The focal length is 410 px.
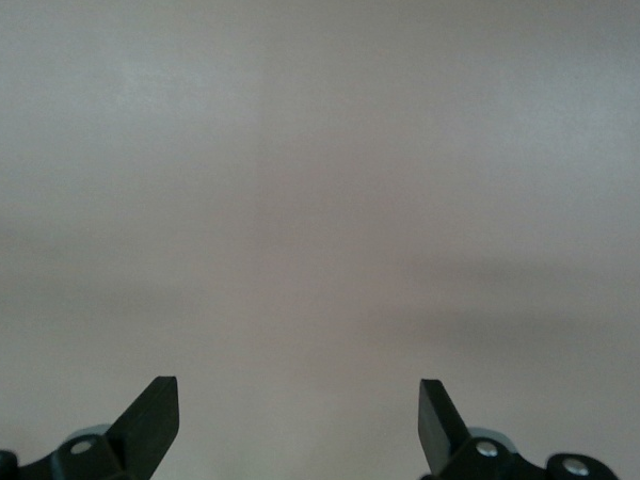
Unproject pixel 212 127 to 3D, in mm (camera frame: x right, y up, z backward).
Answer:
(-134, 141, -519)

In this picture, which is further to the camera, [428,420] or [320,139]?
[320,139]

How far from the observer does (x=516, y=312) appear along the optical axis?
1.799 feet

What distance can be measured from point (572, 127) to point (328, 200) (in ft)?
1.04

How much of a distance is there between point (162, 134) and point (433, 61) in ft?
1.14

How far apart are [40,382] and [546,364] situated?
0.72 meters

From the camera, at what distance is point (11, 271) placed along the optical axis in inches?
22.43

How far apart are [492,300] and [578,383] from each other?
0.585 ft

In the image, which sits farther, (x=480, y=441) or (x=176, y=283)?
(x=176, y=283)

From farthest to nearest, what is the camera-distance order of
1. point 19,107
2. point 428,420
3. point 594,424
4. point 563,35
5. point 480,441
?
1. point 594,424
2. point 19,107
3. point 563,35
4. point 428,420
5. point 480,441

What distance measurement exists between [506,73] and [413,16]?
0.13 m

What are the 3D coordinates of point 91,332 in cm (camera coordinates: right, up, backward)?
(-32.1, -12.9, -58.3)

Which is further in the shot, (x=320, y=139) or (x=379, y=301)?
(x=379, y=301)

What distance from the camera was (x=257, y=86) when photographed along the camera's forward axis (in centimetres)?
50.6

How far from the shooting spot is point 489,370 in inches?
22.33

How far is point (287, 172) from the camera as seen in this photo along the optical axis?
1.728 ft

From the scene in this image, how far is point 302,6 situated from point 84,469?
1.674ft

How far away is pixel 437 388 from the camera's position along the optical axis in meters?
0.14

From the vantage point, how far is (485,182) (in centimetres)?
51.7

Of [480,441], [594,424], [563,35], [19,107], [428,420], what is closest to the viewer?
[480,441]

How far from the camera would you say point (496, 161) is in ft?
1.68

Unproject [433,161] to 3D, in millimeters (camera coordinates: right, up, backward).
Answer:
(143, 99, -515)

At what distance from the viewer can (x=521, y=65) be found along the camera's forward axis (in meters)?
0.49
